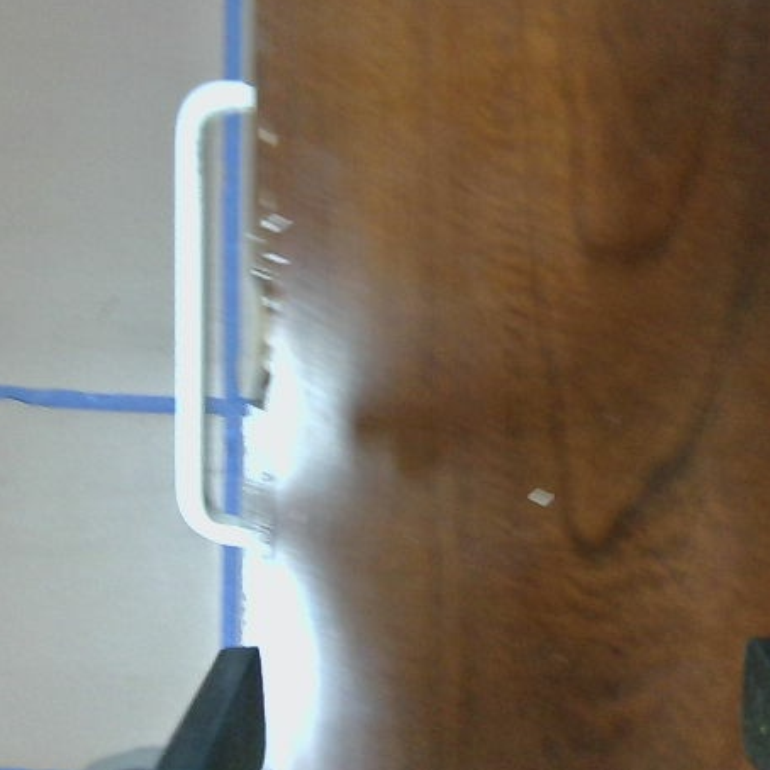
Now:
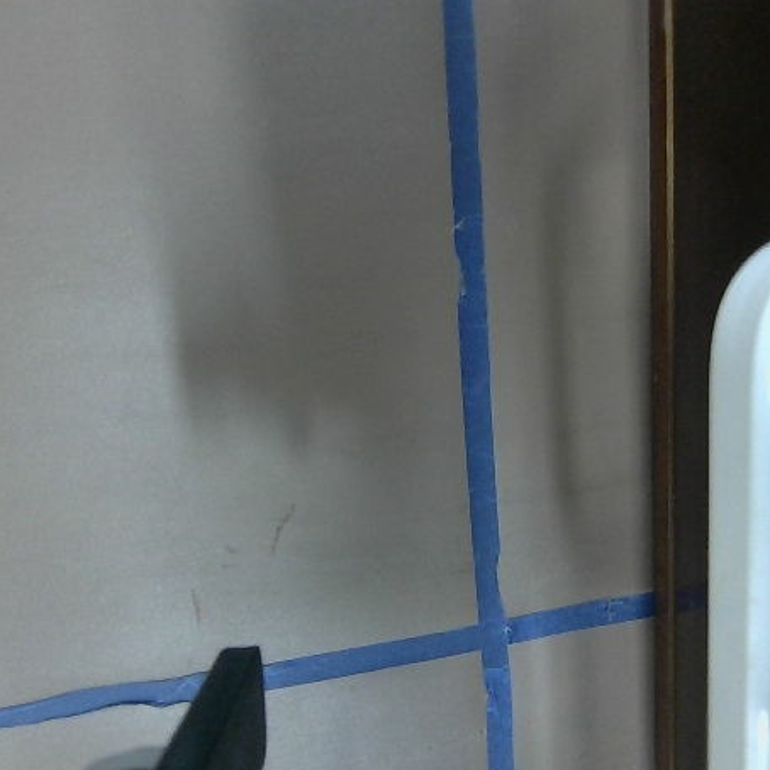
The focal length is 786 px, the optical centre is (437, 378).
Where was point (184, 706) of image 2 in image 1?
[41, 407]
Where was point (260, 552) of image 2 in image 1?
[94, 321]
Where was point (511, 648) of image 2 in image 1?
[243, 419]
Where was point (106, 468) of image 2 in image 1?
[15, 255]
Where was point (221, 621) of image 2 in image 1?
[67, 360]
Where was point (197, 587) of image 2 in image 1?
[56, 336]
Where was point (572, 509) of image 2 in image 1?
hidden
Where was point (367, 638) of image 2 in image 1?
[152, 390]
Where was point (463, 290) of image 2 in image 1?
[231, 182]
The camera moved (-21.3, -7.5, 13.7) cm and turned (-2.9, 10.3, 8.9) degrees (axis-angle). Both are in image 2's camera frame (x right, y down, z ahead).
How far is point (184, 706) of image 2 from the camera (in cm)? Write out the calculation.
Match in image 1: (41, 407)
Lens distortion: small
Corrected for the turn = (41, 407) rotated by (2.9, -10.3, -8.9) degrees = (-146, 448)
Disparity in x = -146 - 184 = -330 px
Pixels from centre = -146 - 437 = -583 px
Depth = (focal length * move right - pixels from centre * move ahead) / disparity = (786 * (-21.3) - (-583) * 13.7) / (-330) = (-16741.8 - (-7987.1)) / (-330) = -8754.7 / (-330) = 26.5 cm
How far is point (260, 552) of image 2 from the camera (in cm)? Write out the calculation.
Match in image 1: (94, 321)
Lens distortion: small
Corrected for the turn = (94, 321) rotated by (2.9, -10.3, -8.9) degrees = (-101, 344)
Disparity in x = -101 - 260 = -361 px
Pixels from centre = -101 - 437 = -538 px
Depth = (focal length * move right - pixels from centre * move ahead) / disparity = (786 * (-21.3) - (-538) * 13.7) / (-361) = (-16741.8 - (-7370.6)) / (-361) = -9371.2 / (-361) = 26.0 cm
